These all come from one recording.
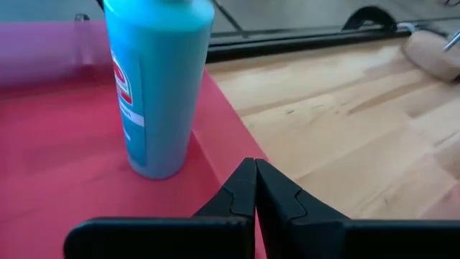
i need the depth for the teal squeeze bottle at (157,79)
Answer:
11.5 centimeters, roughly.
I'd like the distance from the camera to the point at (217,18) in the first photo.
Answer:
The camera is 215.3 centimeters from the point at (217,18) in the first photo.
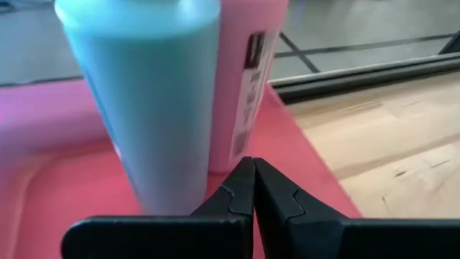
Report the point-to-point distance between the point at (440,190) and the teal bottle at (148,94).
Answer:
Approximately 25.3 centimeters.
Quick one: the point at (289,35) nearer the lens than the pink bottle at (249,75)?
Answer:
No
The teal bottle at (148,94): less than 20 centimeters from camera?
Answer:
Yes
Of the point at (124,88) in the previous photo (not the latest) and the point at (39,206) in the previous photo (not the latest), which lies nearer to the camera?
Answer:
The point at (124,88) in the previous photo (not the latest) is nearer the lens.
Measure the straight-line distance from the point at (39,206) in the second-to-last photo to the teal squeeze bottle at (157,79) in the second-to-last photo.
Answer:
Best guess: 13.2 centimeters.
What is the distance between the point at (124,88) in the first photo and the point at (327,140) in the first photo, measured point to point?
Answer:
Around 22.8 centimeters, point to point.
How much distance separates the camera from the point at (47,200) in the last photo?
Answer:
Approximately 16.0 centimeters.
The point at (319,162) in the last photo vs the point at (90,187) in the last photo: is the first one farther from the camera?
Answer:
Yes
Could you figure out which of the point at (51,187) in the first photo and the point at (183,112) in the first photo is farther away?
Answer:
My answer is the point at (51,187) in the first photo.
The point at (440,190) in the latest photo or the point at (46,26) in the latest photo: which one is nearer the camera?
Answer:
Going with the point at (440,190) in the latest photo.
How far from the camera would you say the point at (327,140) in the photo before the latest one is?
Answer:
Somewhere near 27.3 centimeters.
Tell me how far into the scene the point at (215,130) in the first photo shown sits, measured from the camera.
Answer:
Close to 23.4 centimeters.
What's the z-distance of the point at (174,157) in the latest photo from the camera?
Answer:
Around 11.2 centimeters.
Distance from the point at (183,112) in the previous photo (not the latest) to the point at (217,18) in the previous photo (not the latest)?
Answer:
About 226.4 centimeters apart.
